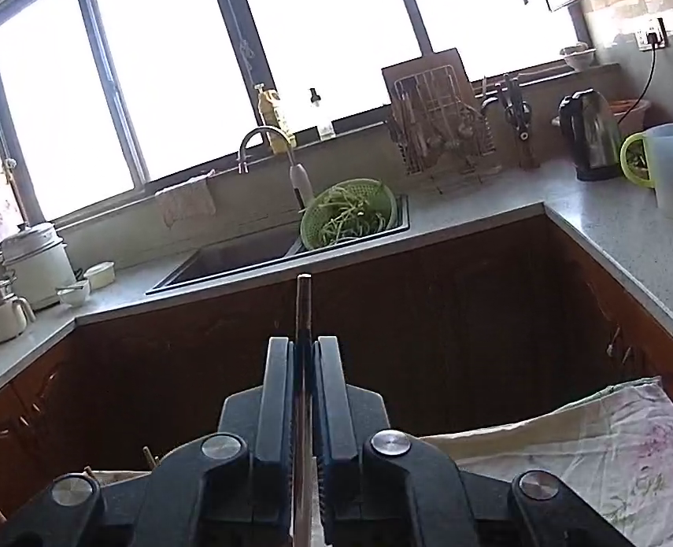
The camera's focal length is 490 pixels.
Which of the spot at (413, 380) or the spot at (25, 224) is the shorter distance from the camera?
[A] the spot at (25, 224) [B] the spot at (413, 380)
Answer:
B
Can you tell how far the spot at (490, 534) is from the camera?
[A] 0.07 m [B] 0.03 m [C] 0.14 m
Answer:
A
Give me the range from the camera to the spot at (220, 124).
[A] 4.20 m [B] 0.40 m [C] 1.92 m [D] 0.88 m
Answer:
C
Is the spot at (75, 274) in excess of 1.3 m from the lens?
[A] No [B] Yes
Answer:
B
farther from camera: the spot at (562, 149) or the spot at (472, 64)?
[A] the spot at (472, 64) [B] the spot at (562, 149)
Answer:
A
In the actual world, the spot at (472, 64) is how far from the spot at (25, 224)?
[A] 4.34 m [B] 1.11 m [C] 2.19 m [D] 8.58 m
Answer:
C
